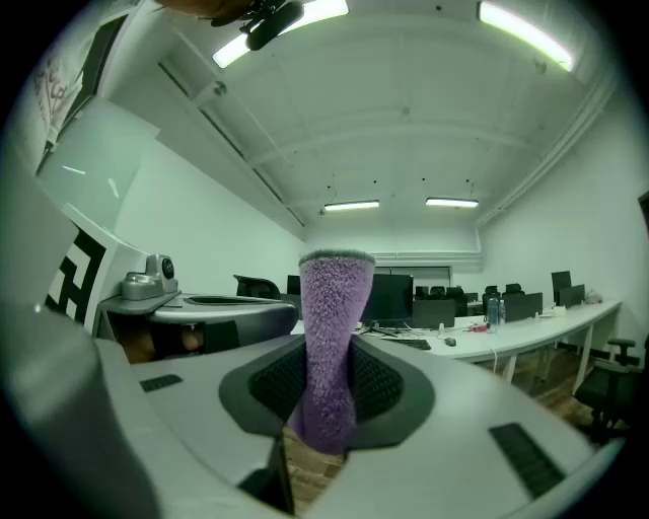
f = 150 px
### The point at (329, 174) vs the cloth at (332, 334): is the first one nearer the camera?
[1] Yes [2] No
[2]

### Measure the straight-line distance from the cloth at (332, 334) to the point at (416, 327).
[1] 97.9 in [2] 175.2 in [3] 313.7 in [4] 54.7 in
[4]

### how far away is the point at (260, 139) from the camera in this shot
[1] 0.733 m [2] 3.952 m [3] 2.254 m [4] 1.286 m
[3]

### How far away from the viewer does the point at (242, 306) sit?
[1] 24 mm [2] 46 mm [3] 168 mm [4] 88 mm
[4]

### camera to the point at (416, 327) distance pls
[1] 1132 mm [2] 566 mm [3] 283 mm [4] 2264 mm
[1]

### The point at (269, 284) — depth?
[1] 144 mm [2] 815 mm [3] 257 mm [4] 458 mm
[2]

